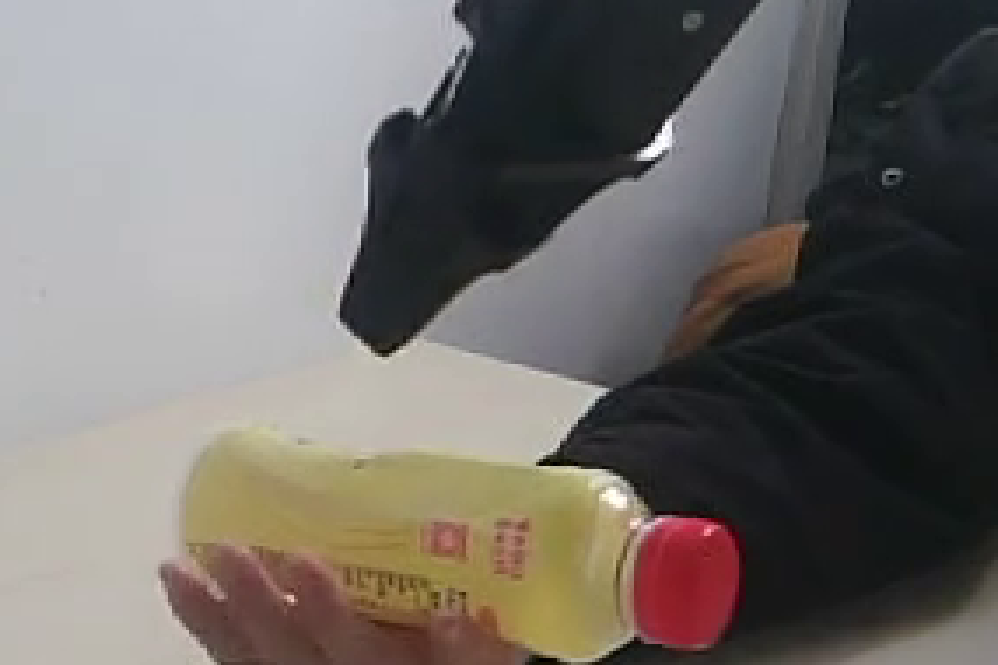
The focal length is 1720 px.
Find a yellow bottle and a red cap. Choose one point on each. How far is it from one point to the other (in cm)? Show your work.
Yellow bottle: at (555, 554), depth ~ 48.2 cm
Red cap: at (688, 554), depth ~ 47.4 cm
Offset in the image plane ~ 3.6 cm
Depth offset = 48.2 - 47.4 = 0.8 cm
Straight-line distance = sqrt(offset in the image plane**2 + depth offset**2) = sqrt(3.6**2 + 0.8**2) = 3.7 cm
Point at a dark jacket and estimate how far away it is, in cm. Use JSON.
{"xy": [852, 425], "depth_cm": 77.8}
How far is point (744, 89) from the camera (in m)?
1.448
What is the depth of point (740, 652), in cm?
72.9
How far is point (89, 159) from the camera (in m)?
0.891
